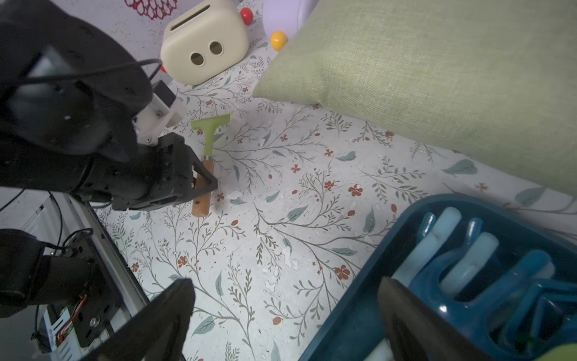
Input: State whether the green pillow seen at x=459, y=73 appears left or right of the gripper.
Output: right
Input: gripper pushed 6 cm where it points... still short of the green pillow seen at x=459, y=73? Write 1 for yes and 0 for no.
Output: 1
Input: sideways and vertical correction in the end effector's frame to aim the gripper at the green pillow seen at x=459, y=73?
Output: right by 14.5 cm, then up by 8.5 cm
